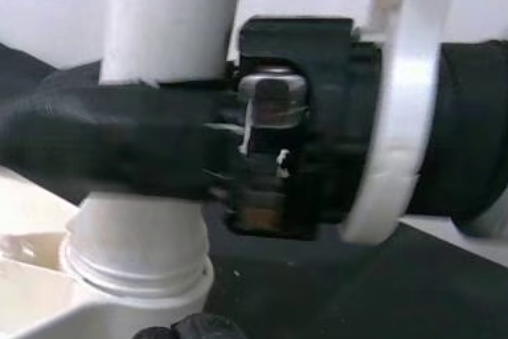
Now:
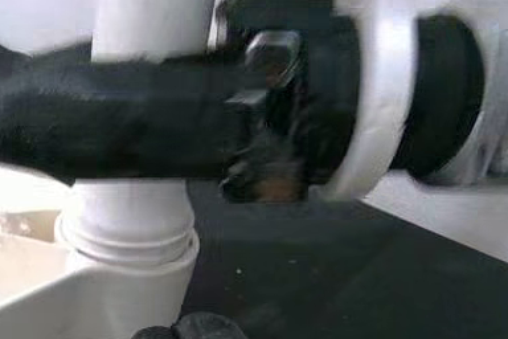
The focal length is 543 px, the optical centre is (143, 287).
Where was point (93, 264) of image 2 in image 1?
[100, 295]
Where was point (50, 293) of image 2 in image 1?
[55, 327]
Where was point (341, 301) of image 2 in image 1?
[355, 327]
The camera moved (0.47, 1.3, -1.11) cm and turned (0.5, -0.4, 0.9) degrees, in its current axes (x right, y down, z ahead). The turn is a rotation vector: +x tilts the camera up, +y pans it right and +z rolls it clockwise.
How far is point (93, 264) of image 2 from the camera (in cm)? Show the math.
Same point in image 1: (100, 295)
Lens distortion: small
Corrected for the turn = (100, 295) rotated by (-0.5, 0.4, -0.9) degrees = (104, 300)
Shift in y = 300 - 264 = 36 px
Pixels from centre = 300 - 287 = 13 px
Depth = (focal length * move down - pixels from centre * move ahead) / shift = (543 * 1.3 - 13 * (-1.11)) / 36 = (705.9 - (-14.43)) / 36 = 720.33 / 36 = 20.0 cm
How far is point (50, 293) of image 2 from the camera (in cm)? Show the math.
Same point in image 1: (55, 327)
Lens distortion: small
Corrected for the turn = (55, 327) rotated by (-0.5, 0.4, -0.9) degrees = (60, 333)
Shift in y = 333 - 293 = 40 px
Pixels from centre = 333 - 287 = 46 px
Depth = (focal length * move down - pixels from centre * move ahead) / shift = (543 * 1.3 - 46 * (-1.11)) / 40 = (705.9 - (-51.06)) / 40 = 756.96 / 40 = 18.9 cm
